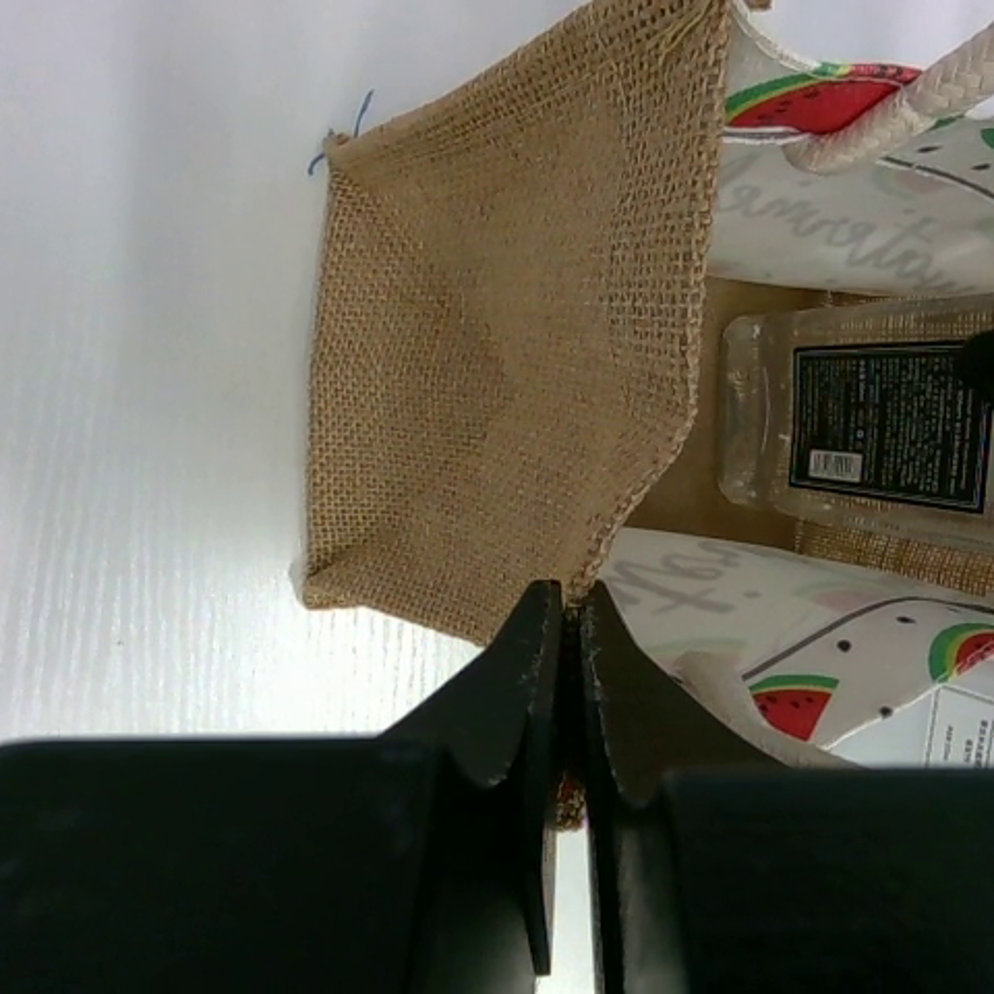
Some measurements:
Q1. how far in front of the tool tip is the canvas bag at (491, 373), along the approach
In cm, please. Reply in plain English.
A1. Still 6.9 cm.

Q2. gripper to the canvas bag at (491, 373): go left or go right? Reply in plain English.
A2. Should be left.

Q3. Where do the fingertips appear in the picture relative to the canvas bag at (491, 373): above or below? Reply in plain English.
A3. In the picture, the fingertips are below the canvas bag at (491, 373).

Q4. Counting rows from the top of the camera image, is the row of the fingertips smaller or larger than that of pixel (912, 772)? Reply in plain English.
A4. The row number is smaller for the fingertips.

